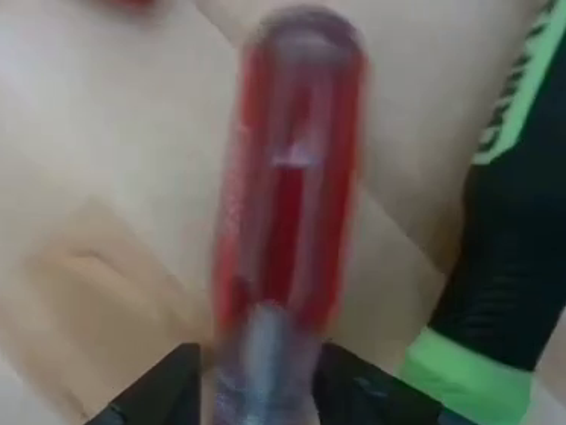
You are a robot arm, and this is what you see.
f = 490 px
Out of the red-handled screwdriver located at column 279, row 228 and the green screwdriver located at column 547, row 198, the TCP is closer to the red-handled screwdriver.
